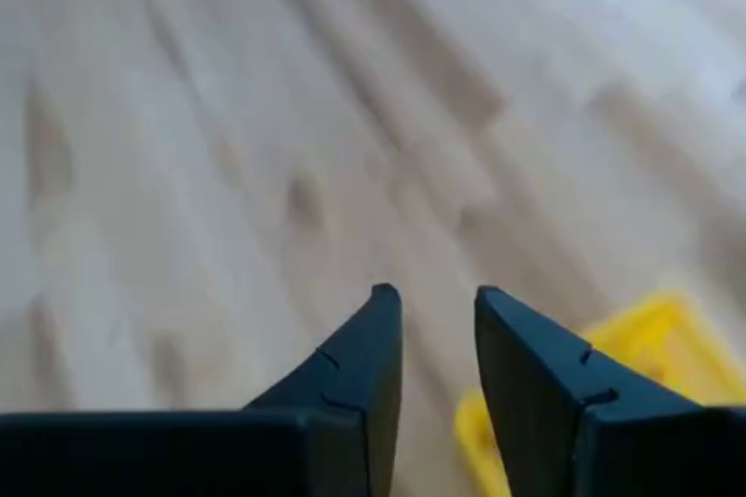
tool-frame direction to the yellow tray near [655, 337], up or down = down
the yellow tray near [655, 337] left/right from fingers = right by 4 inches
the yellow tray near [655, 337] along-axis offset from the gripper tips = 4 inches
